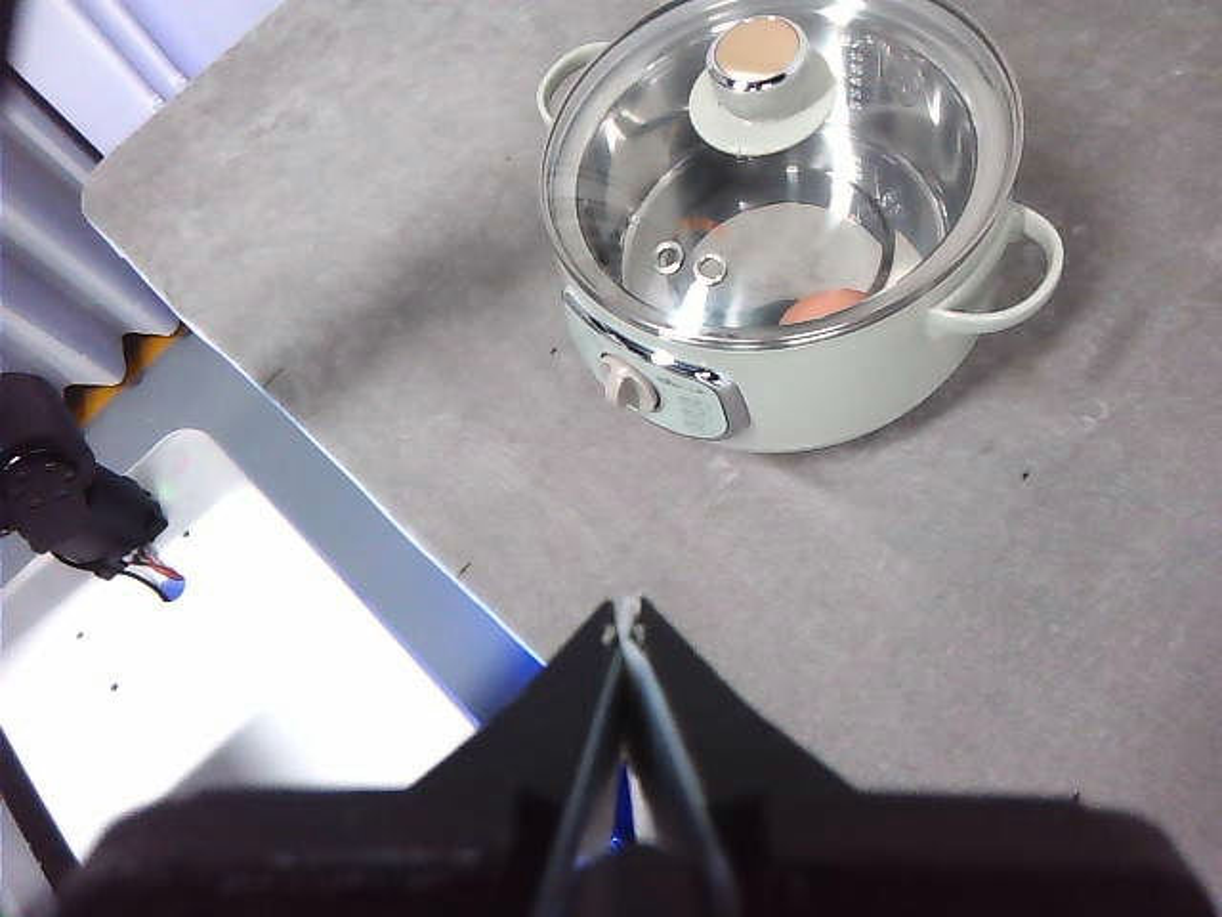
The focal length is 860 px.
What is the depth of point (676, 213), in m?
0.55
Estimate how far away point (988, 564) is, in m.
0.46
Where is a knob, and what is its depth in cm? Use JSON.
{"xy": [625, 386], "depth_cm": 44.9}
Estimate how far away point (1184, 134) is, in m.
0.54
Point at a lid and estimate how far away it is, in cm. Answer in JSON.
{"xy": [728, 123], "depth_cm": 40.7}
